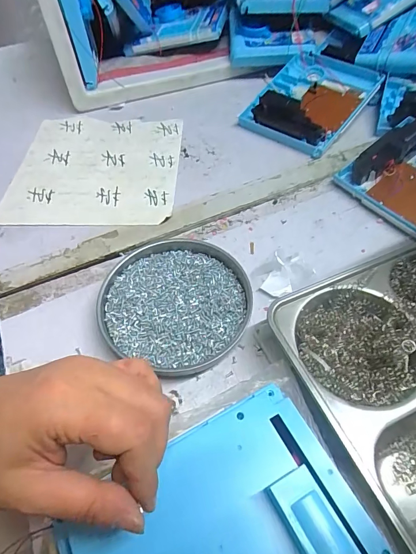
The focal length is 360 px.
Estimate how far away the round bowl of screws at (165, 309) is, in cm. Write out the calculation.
Endpoints: (97, 309), (252, 309)
Real size ≈ 14.7 cm
Size in pixels = 252 − 97 = 155 px
Depth = focal length × real size ÷ size in pixels = 360 × 14.7 ÷ 155 = 34.1 cm
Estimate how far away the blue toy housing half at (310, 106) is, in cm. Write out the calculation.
Endpoints: (238, 124), (383, 79)
Real size ≈ 21.3 cm
Size in pixels = √((383 − 238)² + (124 − 79)²) = 152 px
Depth = focal length × real size ÷ size in pixels = 360 × 21.3 ÷ 152 = 50.4 cm
